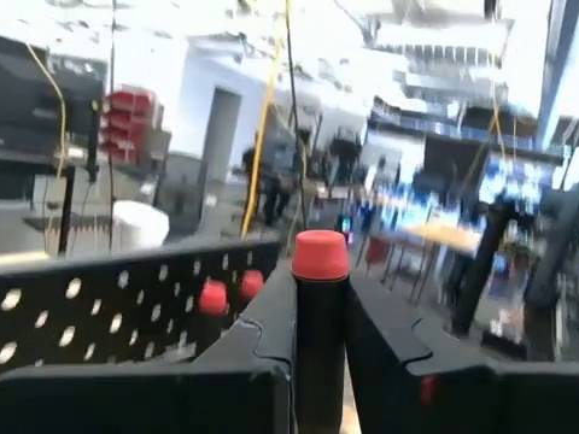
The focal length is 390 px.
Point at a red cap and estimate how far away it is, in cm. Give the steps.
Location: (320, 256)
Endpoints: (294, 254), (348, 254)
Size in pixels = 348 - 294 = 54 px
Real size: about 1.3 cm
Depth = focal length * real size / size in pixels = 390 * 1.3 / 54 = 9.4 cm
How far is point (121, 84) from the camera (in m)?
4.412
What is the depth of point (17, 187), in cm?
355.5
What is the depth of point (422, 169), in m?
5.249
